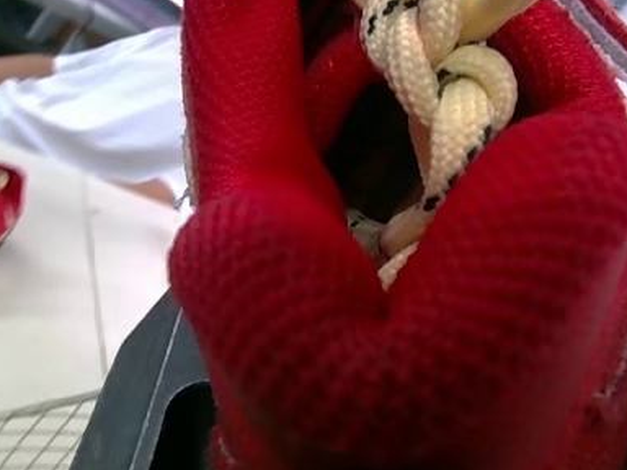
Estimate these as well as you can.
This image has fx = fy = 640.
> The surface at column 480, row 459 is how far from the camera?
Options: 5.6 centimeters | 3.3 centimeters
5.6 centimeters
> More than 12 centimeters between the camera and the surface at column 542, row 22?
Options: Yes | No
No
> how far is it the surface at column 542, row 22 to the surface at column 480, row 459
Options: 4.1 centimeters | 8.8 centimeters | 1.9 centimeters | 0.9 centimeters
4.1 centimeters
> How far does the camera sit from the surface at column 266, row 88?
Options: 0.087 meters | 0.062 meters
0.062 meters
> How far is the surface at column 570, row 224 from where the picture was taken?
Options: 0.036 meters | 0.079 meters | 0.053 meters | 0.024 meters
0.053 meters
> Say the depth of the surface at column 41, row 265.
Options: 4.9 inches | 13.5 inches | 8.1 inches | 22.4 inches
22.4 inches
